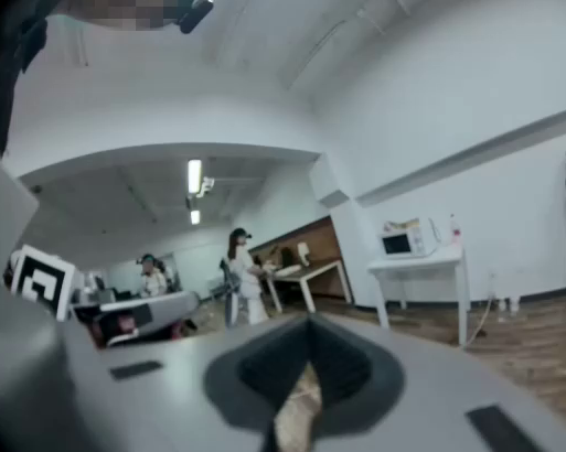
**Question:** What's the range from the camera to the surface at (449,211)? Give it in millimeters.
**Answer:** 1058 mm.

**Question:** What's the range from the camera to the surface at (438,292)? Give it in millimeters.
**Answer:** 1195 mm.

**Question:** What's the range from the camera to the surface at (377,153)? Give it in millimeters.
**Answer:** 1471 mm.

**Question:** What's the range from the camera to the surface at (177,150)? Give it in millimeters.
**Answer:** 1263 mm.

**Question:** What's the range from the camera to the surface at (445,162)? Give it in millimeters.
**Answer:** 1024 mm.

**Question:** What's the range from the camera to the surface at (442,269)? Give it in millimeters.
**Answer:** 1156 mm.

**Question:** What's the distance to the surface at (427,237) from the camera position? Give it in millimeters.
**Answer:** 969 mm.

